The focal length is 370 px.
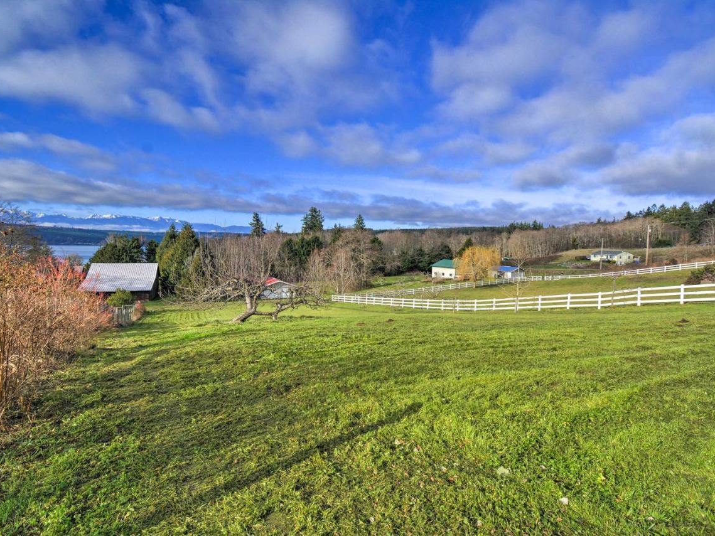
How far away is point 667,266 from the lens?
37052mm

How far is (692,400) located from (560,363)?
197 centimetres

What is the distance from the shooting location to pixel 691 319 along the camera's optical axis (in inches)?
436

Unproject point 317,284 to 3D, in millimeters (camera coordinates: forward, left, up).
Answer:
(19451, 2114, -893)

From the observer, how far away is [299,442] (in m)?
3.94

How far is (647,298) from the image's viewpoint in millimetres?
17878

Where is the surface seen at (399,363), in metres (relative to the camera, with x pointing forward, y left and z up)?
(6.97, -0.78, -1.80)

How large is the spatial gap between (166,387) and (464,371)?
4877mm

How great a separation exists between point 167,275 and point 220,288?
36.4m

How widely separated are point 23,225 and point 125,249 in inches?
1323

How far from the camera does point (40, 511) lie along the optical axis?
281 centimetres

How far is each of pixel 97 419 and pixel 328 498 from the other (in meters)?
3.42

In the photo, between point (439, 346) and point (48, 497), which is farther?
point (439, 346)

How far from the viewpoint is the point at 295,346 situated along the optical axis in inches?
338

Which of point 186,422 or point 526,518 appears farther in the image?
point 186,422

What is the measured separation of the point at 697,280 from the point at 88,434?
100 feet

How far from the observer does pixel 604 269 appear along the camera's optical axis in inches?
2044

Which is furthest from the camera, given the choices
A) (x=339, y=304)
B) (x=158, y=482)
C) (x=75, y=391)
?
(x=339, y=304)

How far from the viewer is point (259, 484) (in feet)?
10.4

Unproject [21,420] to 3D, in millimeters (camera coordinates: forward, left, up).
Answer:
(4455, 4182, -1905)

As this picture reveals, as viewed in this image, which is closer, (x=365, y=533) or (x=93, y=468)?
(x=365, y=533)

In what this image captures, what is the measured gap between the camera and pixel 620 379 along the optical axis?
5.40 metres

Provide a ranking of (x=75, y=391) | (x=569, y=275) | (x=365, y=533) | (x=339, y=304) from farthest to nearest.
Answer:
1. (x=569, y=275)
2. (x=339, y=304)
3. (x=75, y=391)
4. (x=365, y=533)
